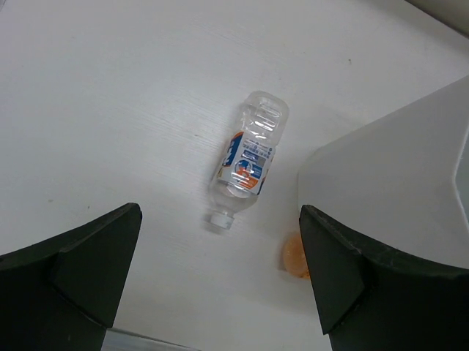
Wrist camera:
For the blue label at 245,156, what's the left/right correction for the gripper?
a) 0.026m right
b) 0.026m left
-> a
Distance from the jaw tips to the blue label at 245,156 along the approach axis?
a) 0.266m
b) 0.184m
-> b
